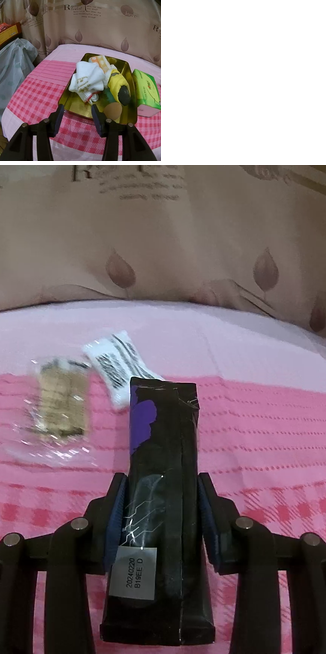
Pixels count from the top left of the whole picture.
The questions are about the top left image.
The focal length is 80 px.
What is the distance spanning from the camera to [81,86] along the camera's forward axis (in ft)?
0.515

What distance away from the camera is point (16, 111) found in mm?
170

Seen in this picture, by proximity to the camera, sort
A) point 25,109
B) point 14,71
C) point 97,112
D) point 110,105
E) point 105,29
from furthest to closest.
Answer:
point 14,71 > point 105,29 > point 25,109 > point 110,105 > point 97,112

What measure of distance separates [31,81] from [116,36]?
18.95 inches

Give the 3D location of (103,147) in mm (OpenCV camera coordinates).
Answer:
(54, 147, 114)

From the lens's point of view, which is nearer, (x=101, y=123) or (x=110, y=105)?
(x=101, y=123)

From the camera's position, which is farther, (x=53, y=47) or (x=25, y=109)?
(x=53, y=47)

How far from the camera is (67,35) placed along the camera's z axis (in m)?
0.456

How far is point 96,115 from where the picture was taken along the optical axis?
3.40 inches

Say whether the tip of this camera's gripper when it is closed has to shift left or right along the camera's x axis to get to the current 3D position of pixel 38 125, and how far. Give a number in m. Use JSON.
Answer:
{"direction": "left", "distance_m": 0.038}

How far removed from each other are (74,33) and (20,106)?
48.5 centimetres

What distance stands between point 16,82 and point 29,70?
19.9cm

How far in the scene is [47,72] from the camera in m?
0.292

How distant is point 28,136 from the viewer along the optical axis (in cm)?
4.6

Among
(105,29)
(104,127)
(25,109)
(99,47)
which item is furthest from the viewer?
(99,47)

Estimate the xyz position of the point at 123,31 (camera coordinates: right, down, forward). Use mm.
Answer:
(245, -280, 311)

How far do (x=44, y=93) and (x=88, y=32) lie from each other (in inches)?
15.89

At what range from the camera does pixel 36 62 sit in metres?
0.760

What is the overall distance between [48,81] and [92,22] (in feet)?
1.254

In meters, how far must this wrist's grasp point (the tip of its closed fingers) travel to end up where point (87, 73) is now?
0.078

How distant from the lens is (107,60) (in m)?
0.281

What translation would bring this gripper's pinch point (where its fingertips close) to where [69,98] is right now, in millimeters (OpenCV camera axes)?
(-24, 9, 79)

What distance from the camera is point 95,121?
8.6 cm

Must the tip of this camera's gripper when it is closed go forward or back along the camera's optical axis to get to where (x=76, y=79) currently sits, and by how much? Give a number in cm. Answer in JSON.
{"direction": "forward", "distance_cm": 5.4}

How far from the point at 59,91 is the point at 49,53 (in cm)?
38.0

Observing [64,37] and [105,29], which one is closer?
[105,29]

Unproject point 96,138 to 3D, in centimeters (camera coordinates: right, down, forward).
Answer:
(3.8, 12.9, 13.2)
